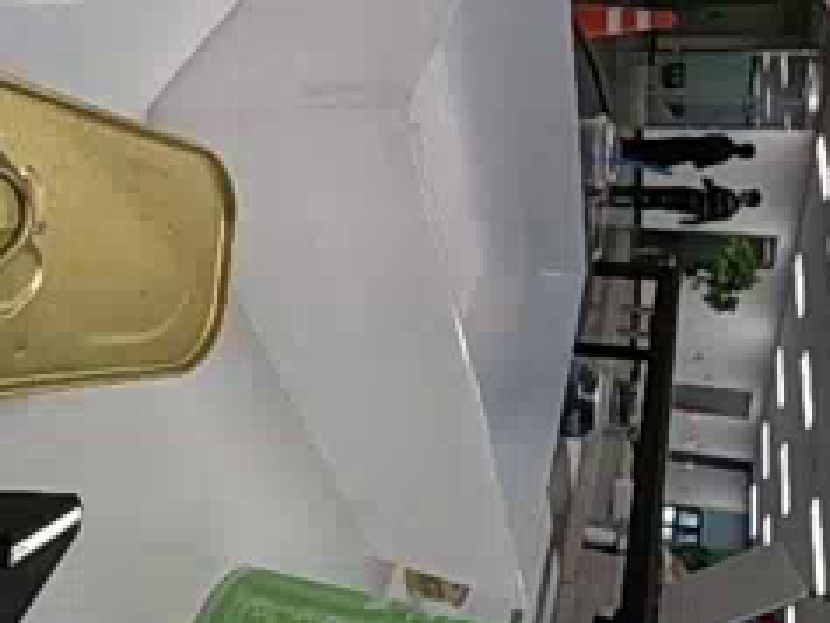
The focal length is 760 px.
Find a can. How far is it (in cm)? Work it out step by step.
Location: (22, 239)
Opposite edges: (21, 82), (21, 393)
Span in pixels = 393 - 82 = 311 px
Real span ≈ 5.8 cm
Distance from the camera = focal length × real span / span in pixels = 760 × 5.8 / 311 = 14.2 cm
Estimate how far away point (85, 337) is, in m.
0.156
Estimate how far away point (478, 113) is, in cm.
52.8
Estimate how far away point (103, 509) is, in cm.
23.2
